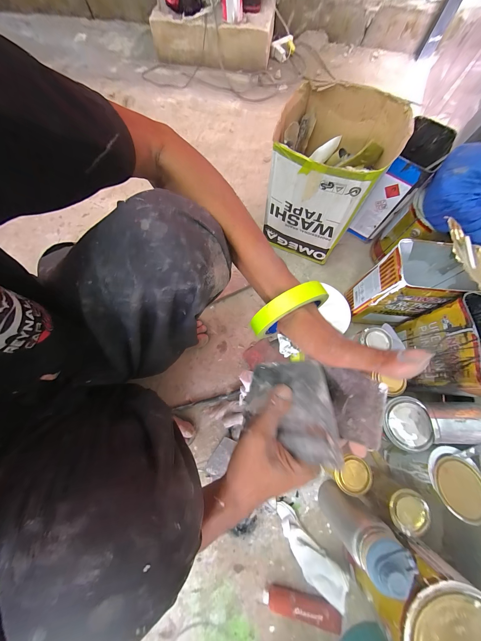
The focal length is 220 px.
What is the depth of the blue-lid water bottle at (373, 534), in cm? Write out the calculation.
Edge pixels: (323, 481), (411, 592)
True size ≈ 26.6 cm
Size in pixels = √((411 - 323)² + (592 - 481)²) = 142 px
Distance = focal length × true size / size in pixels = 220 × 26.6 / 142 = 41.2 cm
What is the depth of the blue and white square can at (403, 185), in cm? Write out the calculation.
Edge pixels: (440, 123), (365, 241)
True size ≈ 39.4 cm
Size in pixels = √((440 - 365)² + (241 - 123)²) = 140 px
Distance = focal length × true size / size in pixels = 220 × 39.4 / 140 = 61.9 cm
